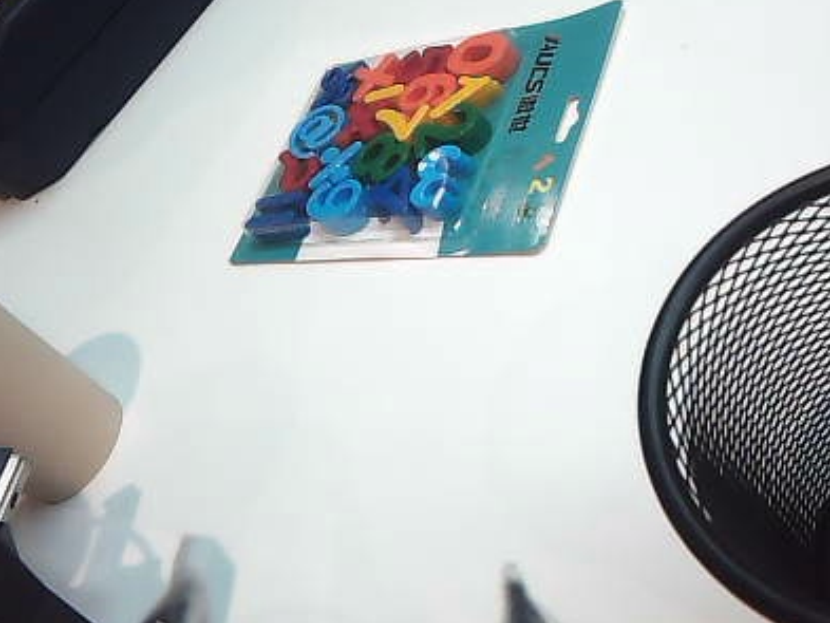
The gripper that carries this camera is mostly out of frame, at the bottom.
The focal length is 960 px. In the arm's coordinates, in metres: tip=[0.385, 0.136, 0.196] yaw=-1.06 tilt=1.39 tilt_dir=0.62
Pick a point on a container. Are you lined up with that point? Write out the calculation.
Container: at (744, 355)
Spot straight below the gripper: below the image
Gap right in the image: about 0.028 m
Gap up in the image: about 0.081 m
Image right, in the arm's axes = (cos(yaw), sin(yaw)) = (cos(-1.06), sin(-1.06)) = (0.489, -0.872)
Image up, in the arm's axes = (-sin(yaw), cos(yaw)) = (0.872, 0.489)
Move = gap right * image right + gap up * image up = 0.028 * (0.489, -0.872) + 0.081 * (0.872, 0.489) = (0.084, 0.015) m
New position = tip + move = (0.385, 0.136) + (0.084, 0.015) = (0.469, 0.151) m
Distance to move = sqrt(0.084^2 + 0.015^2) = 0.085 m
Lined up (within 0.02 m)? 0.085 >= 0.02, so no
